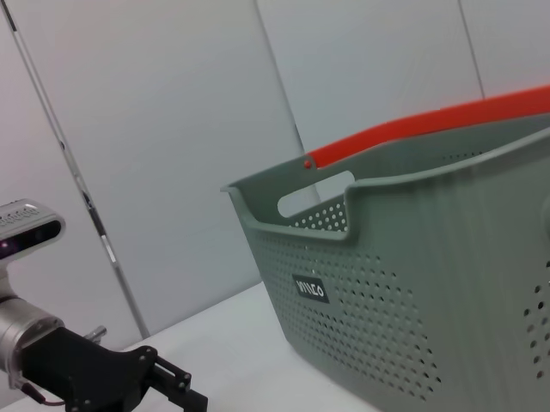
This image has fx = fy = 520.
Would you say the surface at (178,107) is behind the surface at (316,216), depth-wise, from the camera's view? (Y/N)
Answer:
Y.
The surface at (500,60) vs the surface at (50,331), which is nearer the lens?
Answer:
surface at (50,331)
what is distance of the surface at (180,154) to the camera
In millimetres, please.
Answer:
827
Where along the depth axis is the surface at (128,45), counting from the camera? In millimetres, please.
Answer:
787
